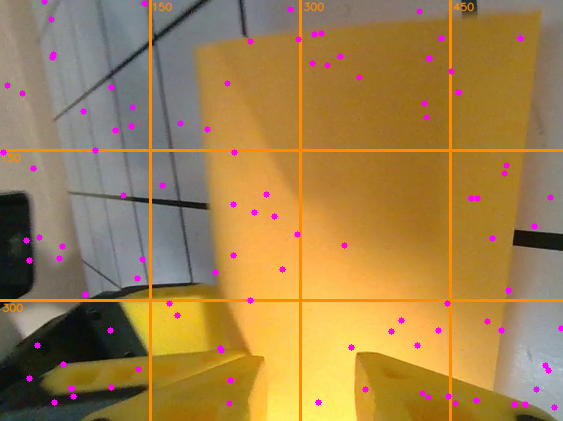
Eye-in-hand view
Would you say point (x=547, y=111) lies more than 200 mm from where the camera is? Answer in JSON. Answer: {"value": false}
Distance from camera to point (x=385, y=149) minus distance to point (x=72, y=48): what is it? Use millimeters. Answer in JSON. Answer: {"value_mm": -314}
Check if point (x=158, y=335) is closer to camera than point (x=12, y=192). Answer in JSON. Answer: {"value": false}
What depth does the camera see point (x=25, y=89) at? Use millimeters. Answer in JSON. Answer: {"value_mm": 609}
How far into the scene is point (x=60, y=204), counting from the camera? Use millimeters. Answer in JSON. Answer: {"value_mm": 638}
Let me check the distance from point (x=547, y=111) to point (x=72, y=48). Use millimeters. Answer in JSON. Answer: {"value_mm": 450}
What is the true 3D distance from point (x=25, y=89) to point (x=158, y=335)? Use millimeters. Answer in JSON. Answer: {"value_mm": 565}
